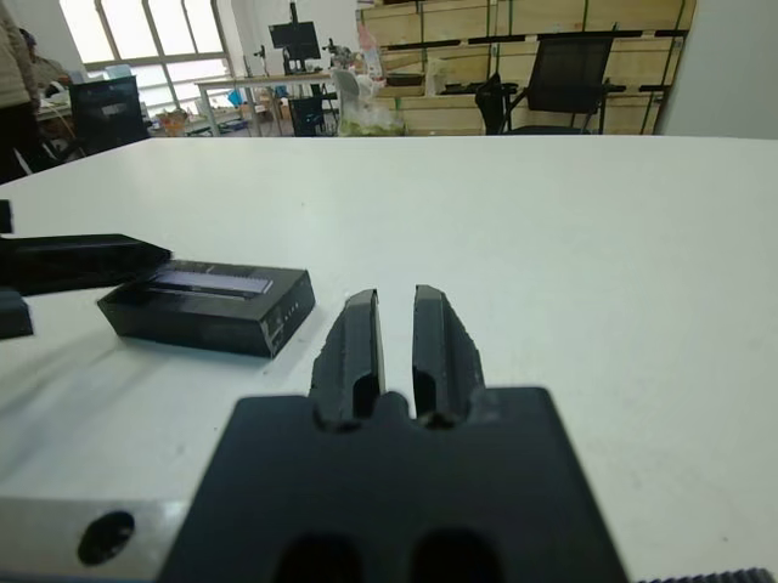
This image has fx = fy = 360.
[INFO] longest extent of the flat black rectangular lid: 12 cm
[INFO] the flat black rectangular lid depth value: 20 cm
